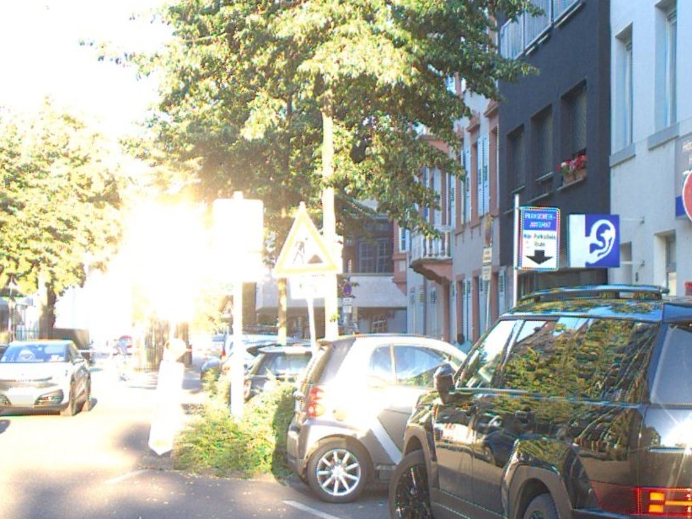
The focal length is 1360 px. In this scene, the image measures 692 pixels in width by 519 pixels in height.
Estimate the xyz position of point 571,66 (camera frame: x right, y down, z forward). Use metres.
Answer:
(4.21, -3.40, 25.56)

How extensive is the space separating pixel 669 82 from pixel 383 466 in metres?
10.6

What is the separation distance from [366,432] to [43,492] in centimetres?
334

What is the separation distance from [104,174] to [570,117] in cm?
4491

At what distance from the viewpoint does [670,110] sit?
21.3 metres

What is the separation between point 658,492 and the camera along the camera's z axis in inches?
236

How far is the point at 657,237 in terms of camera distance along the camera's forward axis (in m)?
21.2

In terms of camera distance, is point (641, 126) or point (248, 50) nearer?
point (248, 50)

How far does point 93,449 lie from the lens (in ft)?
64.7

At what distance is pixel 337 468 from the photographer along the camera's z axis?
1280 cm

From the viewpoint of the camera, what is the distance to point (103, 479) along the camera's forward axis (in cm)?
1510

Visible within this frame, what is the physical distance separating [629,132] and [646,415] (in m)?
18.0

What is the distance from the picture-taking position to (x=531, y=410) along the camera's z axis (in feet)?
23.6

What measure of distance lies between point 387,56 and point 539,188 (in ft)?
41.1

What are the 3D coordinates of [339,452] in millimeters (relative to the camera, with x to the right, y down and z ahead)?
(-64, 1728, 12717)

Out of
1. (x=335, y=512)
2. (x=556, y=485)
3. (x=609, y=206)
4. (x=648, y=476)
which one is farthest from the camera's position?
(x=609, y=206)

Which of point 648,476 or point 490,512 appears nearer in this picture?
point 648,476

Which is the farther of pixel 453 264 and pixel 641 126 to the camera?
pixel 453 264

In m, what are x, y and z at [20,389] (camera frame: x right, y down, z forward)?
(-6.80, 2.59, 28.36)

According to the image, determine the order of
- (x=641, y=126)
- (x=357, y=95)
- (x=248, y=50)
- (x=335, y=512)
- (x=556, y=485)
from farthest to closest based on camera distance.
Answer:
(x=641, y=126) > (x=248, y=50) > (x=357, y=95) > (x=335, y=512) > (x=556, y=485)

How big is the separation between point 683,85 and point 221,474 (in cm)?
915

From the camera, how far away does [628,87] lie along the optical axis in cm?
2345

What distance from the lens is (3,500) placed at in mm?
12686
